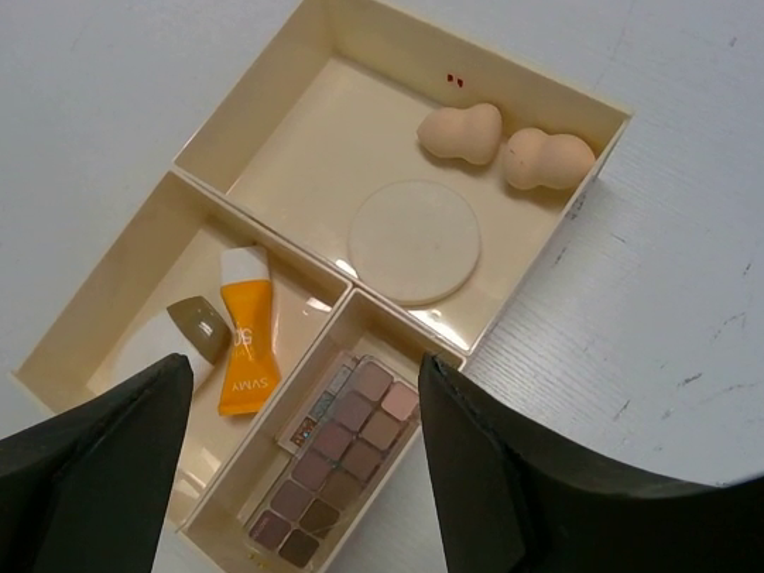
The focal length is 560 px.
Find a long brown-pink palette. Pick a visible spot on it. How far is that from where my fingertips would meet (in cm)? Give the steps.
Where the fingertips would meet: pixel (304, 368), depth: about 14.9 cm
Long brown-pink palette: pixel (357, 436), depth: about 32.8 cm
Ahead = object depth - fingertip depth = 32.8 - 14.9 = 17.9 cm
Right of the fingertips: about 2.4 cm
Down from the fingertips: about 6.0 cm
Distance = sqrt(ahead^2 + right^2 + down^2) = sqrt(17.9^2 + 2.4^2 + 6.0^2) = 19.0 cm
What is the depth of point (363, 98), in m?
0.419
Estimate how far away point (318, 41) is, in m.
0.409
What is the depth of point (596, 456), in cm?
8.5
